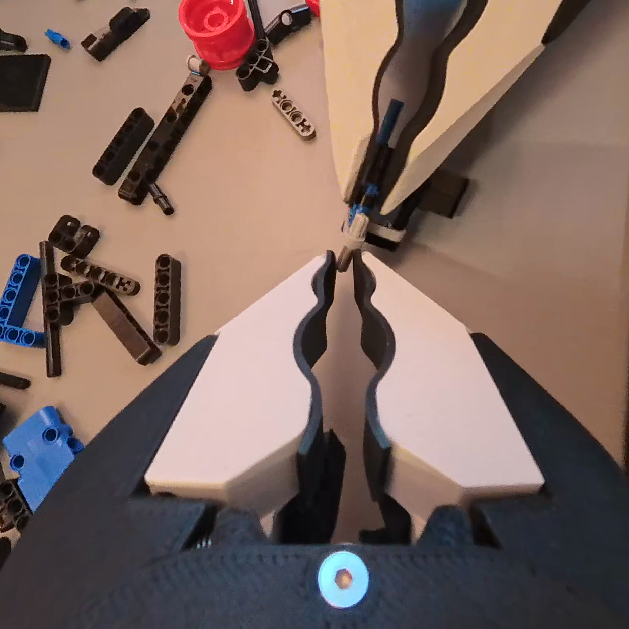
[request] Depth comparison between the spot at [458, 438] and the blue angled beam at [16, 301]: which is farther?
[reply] the blue angled beam at [16, 301]
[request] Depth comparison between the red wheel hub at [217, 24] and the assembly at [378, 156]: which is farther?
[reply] the red wheel hub
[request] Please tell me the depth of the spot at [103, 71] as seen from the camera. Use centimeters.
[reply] about 21.3 centimeters
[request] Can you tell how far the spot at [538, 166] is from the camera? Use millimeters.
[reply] about 160 millimeters
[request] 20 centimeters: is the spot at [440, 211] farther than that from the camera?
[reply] no
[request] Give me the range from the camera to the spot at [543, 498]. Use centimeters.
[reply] about 6.0 centimeters
